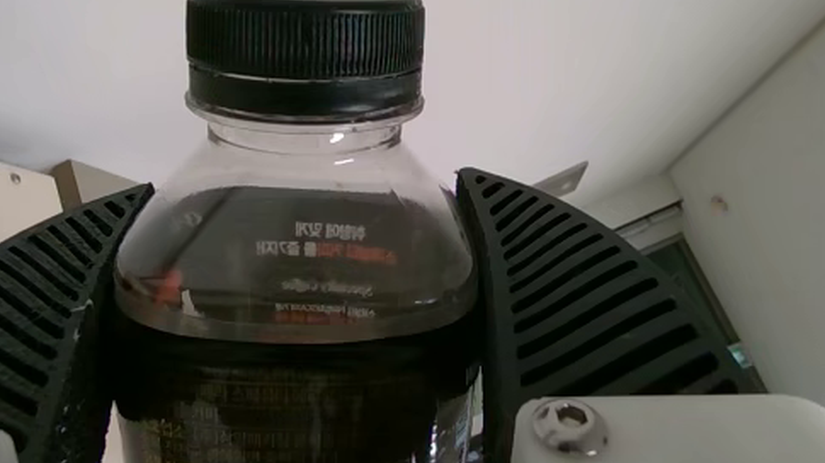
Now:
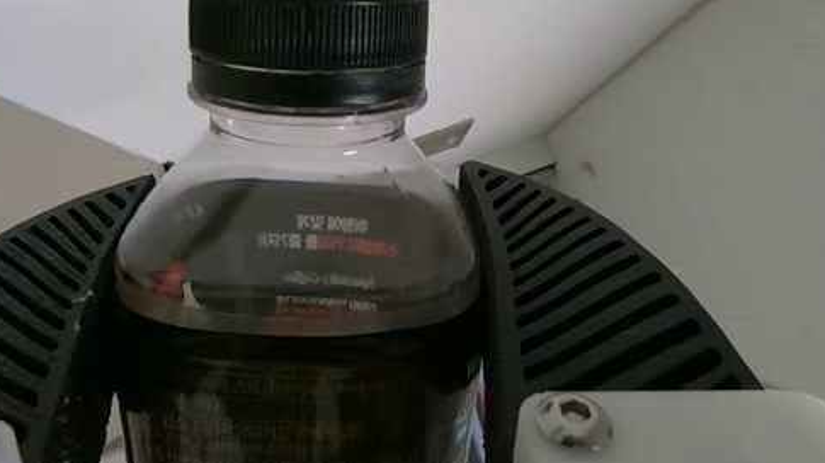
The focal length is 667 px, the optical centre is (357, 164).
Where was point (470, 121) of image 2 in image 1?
[584, 165]
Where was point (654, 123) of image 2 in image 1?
[788, 150]
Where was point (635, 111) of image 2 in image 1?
[765, 138]
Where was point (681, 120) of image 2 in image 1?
[820, 144]
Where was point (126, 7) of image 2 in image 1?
hidden
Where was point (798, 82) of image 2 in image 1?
out of view
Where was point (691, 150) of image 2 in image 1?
out of view
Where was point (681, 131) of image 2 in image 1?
[821, 156]
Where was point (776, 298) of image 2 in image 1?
out of view
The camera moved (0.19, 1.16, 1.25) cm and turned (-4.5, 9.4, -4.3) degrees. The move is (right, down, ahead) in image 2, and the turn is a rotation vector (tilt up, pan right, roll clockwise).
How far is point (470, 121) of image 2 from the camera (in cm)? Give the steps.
Match in image 1: (584, 165)
Lens distortion: small
Without the rotation = (584, 165) rotated by (4.5, -9.4, 4.3) degrees = (469, 126)
Parallax in y = 126 - 121 = 5 px, too small to triangulate
Depth by eye: about 193.9 cm
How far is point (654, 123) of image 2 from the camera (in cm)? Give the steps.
Match in image 1: (788, 150)
Lens distortion: small
Without the rotation = (788, 150) rotated by (4.5, -9.4, 4.3) degrees = (649, 127)
Parallax in x = 649 - 654 = -5 px, too small to triangulate
Depth by eye: about 215.2 cm
